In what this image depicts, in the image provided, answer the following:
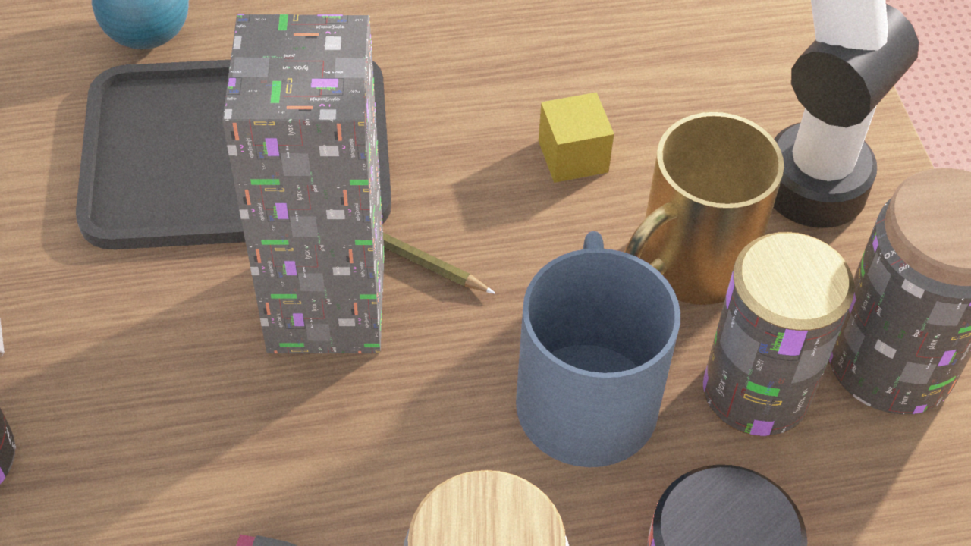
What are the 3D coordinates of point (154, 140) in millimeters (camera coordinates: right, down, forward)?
(-229, -91, 971)

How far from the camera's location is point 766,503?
78.0 cm

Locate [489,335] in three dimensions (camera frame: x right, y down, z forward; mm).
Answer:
(3, 39, 884)

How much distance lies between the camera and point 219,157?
0.96 meters

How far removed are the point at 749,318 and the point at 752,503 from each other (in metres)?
0.10

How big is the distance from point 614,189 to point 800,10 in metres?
0.23

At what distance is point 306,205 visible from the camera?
75.6cm

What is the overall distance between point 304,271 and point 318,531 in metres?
0.15

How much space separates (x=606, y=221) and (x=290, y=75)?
294 millimetres

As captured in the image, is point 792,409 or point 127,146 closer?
point 792,409

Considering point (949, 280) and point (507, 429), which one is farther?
point (507, 429)

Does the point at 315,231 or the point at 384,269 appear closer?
the point at 315,231

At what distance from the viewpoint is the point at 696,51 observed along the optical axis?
1.04 m

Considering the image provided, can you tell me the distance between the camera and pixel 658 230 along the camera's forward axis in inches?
34.30

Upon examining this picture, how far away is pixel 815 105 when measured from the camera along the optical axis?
86.5 cm

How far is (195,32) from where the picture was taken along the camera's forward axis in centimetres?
103.8

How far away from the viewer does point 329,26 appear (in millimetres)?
741
